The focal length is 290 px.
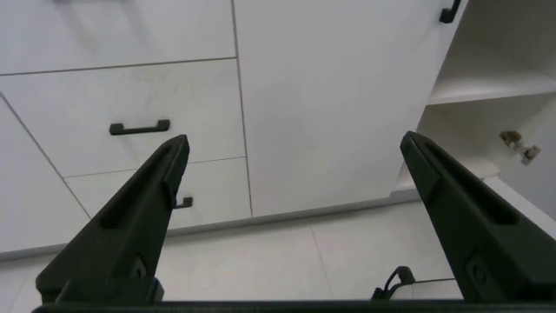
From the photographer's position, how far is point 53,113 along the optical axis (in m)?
0.486

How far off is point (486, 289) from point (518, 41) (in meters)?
0.952

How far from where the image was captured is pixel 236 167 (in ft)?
2.039

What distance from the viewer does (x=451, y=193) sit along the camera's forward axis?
0.097 metres

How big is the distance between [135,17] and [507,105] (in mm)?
932

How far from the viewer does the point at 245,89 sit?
1.652ft

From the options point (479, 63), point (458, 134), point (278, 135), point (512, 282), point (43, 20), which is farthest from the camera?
point (458, 134)

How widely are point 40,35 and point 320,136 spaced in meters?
0.490

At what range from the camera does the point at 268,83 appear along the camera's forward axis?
0.505 m

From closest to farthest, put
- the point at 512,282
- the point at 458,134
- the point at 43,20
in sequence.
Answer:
the point at 512,282, the point at 43,20, the point at 458,134

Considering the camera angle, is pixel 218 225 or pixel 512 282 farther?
pixel 218 225

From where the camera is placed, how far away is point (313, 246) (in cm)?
79.9

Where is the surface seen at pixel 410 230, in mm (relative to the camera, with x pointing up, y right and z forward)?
(-204, 392, 834)

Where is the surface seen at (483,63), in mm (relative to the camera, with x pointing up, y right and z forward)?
(258, 548, 749)

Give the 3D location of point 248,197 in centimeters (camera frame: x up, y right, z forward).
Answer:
(-8.9, -6.8, 69.3)

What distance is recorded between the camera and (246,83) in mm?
497

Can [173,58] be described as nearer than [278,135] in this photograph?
Yes

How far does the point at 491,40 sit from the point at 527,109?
9.04 inches

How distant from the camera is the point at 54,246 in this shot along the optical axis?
759 mm

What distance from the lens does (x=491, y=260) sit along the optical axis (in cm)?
7.6

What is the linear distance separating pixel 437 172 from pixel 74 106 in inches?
22.12

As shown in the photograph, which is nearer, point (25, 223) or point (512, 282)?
point (512, 282)

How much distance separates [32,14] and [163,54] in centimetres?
17.2
